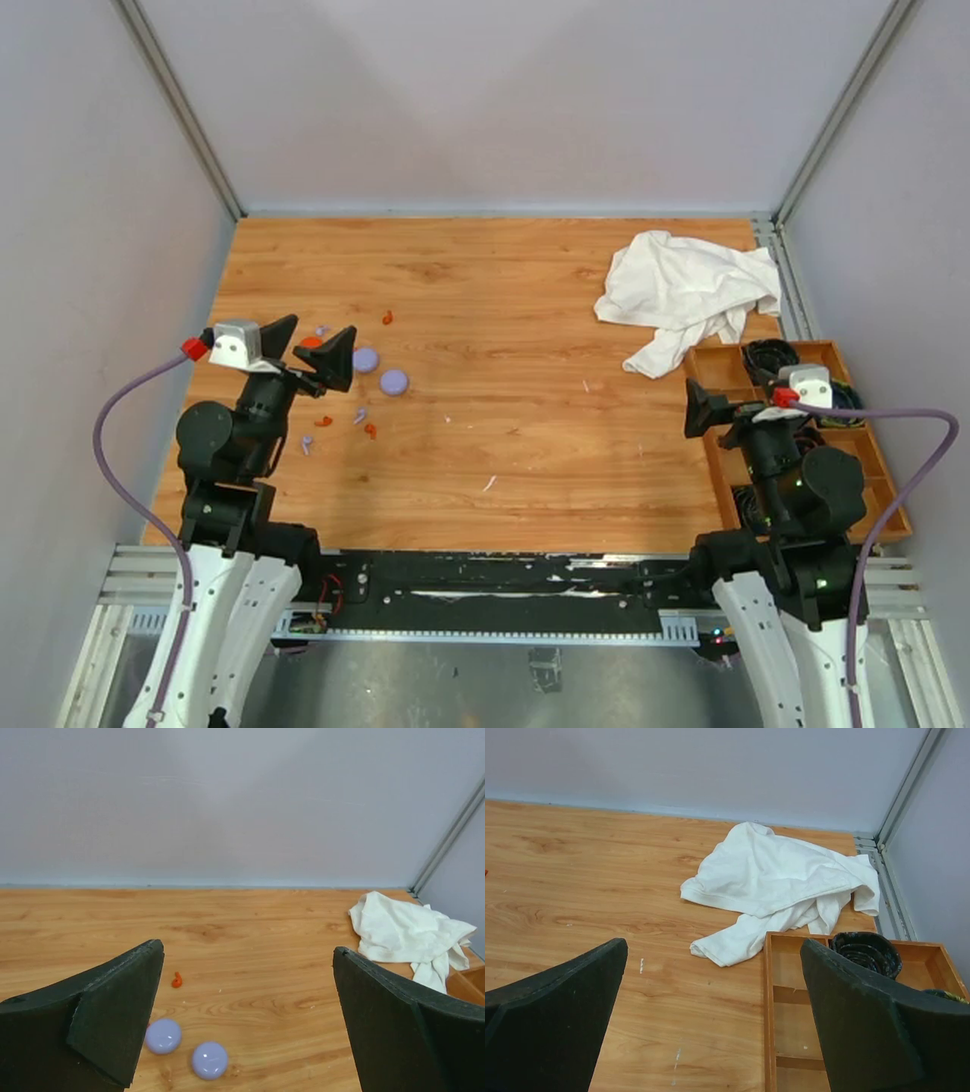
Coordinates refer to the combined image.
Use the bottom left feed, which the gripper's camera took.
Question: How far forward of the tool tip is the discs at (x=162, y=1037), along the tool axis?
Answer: In the gripper's forward direction, the gap from the tips to the discs at (x=162, y=1037) measures 4.5cm.

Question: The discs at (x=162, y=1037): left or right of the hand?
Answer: To line up with the discs at (x=162, y=1037), the gripper must shift left.

